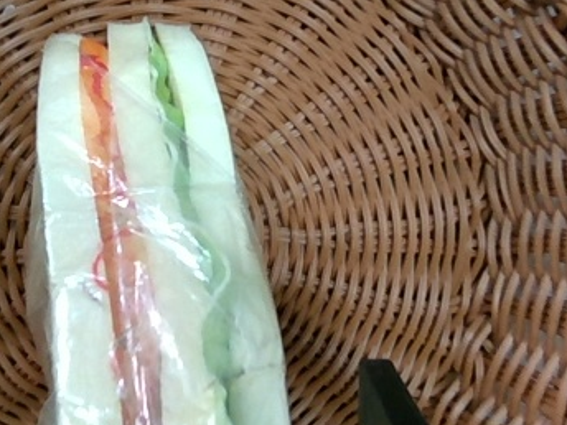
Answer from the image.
[request] If I flick the sandwich at 152,295 sideways toward whichever left-or-right border of the image is farthest, does it go right or left?
[reply] right
[request] If the sandwich at 152,295 slid sideways at a constant speed, which way, left or right, would get it out of the photo sooner?
[reply] left
